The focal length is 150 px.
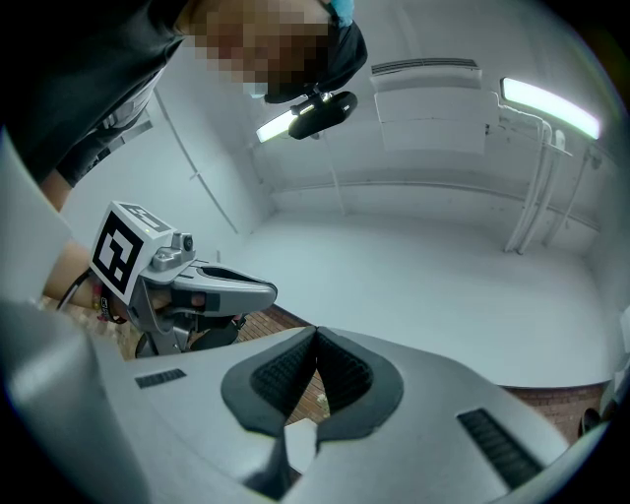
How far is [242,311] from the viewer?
131 mm

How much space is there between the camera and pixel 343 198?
7.133 ft

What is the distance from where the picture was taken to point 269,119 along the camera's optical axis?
1878 millimetres

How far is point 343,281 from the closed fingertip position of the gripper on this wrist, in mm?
1403

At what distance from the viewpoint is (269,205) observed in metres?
3.054

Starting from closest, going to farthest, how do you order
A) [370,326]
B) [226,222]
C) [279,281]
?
[370,326]
[279,281]
[226,222]

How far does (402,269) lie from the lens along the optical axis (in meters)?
1.341

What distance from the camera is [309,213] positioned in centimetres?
266.8

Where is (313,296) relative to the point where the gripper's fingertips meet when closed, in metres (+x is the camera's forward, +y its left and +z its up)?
(1.327, 0.031, -0.389)

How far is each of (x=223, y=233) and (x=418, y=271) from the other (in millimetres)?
2920

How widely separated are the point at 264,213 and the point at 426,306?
122.01 inches

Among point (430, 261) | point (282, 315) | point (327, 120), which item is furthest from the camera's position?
point (282, 315)

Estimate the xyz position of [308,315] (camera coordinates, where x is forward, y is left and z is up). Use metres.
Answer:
(1.299, 0.080, -0.581)

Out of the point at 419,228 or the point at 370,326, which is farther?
the point at 419,228

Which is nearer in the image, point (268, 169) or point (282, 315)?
point (282, 315)

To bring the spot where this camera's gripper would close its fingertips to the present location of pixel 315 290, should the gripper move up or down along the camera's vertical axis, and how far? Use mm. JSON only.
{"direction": "down", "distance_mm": 340}

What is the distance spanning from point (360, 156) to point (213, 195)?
7.849 ft

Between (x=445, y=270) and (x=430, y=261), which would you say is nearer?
(x=445, y=270)

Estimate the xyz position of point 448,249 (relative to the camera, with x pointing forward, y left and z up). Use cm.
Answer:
(129.4, -140.3, 2.7)

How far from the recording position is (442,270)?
3.859 feet

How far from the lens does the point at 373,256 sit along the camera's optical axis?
1562 mm

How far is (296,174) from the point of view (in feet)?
7.835

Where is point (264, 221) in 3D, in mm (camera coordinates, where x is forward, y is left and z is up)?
(3033, 1127, 639)

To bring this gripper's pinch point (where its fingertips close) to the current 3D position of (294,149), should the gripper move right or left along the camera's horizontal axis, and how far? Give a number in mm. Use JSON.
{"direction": "left", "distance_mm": 347}

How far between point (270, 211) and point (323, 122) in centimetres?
323.3

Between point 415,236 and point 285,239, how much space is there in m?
1.808

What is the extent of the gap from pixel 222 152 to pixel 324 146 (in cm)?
179.1
